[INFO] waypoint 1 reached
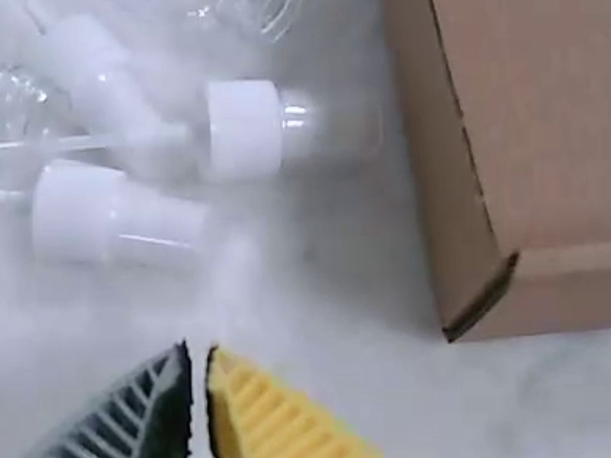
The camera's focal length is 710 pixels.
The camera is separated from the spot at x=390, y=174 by 6.6 in.
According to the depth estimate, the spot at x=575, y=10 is 7.4 in from the camera.
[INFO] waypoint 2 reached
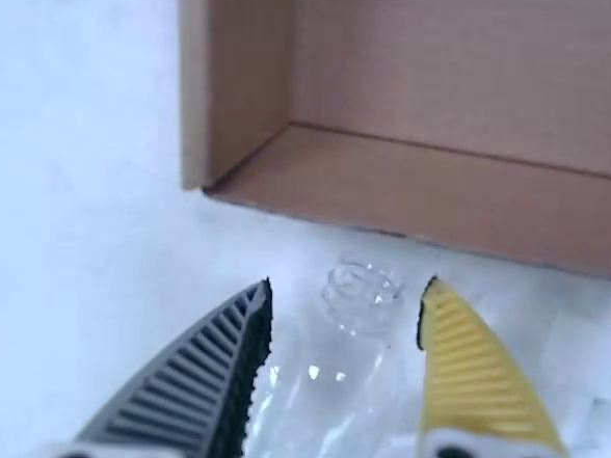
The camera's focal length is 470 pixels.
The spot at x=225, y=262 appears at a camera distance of 5.3 in.
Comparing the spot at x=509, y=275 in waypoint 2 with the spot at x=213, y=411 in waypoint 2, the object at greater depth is the spot at x=509, y=275 in waypoint 2.
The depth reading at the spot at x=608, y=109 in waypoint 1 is 7.0 in.
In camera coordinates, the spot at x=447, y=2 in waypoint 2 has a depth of 4.3 in.
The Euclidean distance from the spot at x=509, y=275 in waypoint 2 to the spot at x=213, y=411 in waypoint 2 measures 3.4 in.
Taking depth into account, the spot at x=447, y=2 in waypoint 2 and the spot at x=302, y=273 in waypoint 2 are 3.1 in apart.
